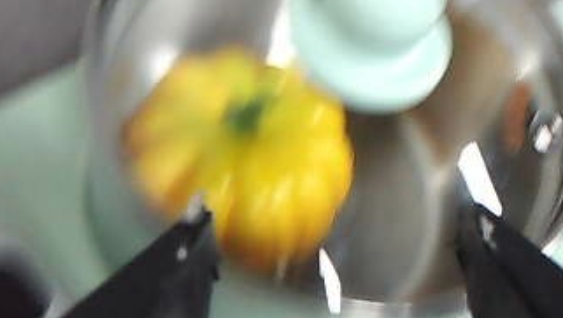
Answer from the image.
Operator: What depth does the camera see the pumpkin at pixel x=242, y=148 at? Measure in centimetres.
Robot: 25.9
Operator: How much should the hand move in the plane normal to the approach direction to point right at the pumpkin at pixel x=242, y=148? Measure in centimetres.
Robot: left by 3.3; down by 5.2
